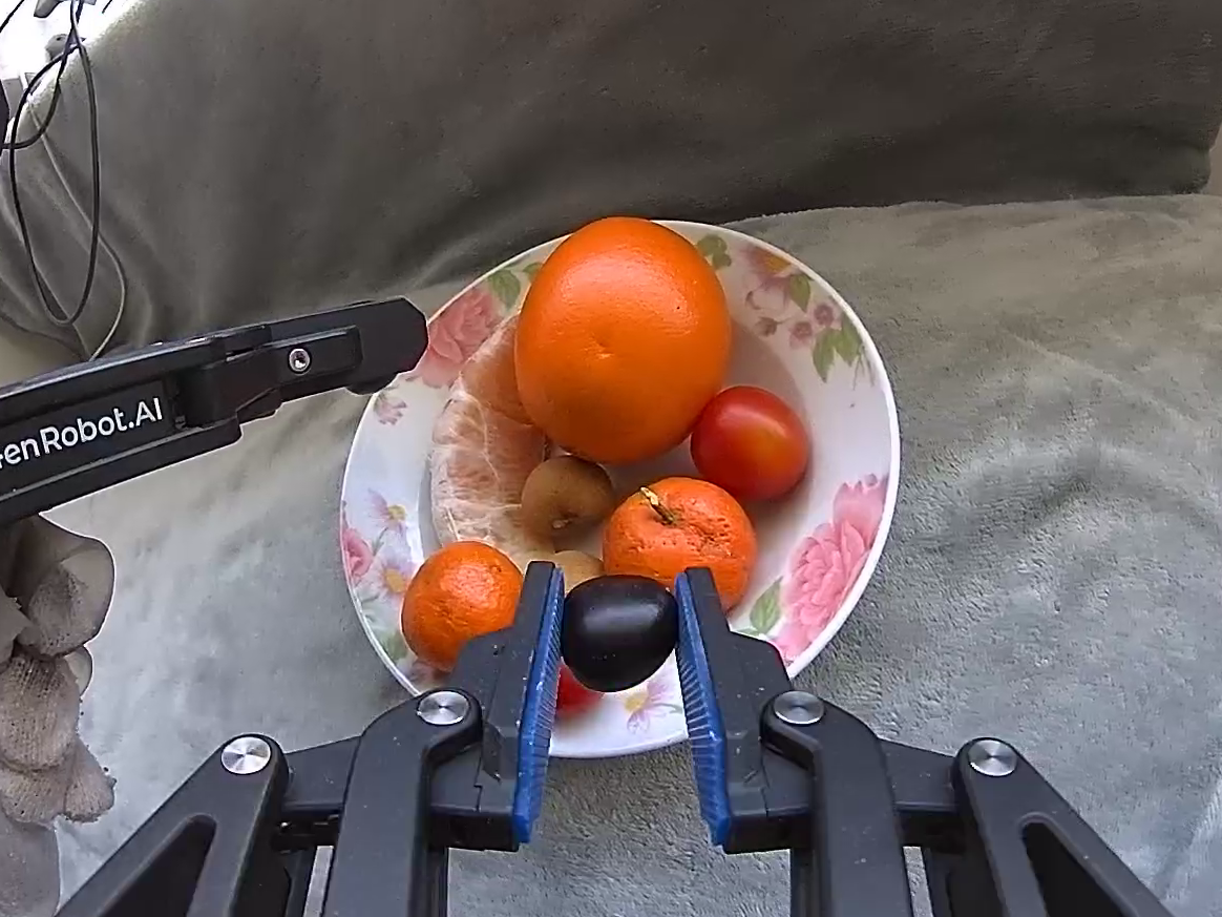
Q: Suppose two grippers wait at opposite side edges of the image. Which one, right or left, has the shorter reach to the floral bowl seen at (802, 342)?
A. right B. left
A: A. right
Q: Using clock directions with 12 straight ahead, is the floral bowl seen at (802, 342) nearer 9 o'clock or 3 o'clock for someone behind the camera facing the same way?
A. 9 o'clock B. 3 o'clock
A: B. 3 o'clock
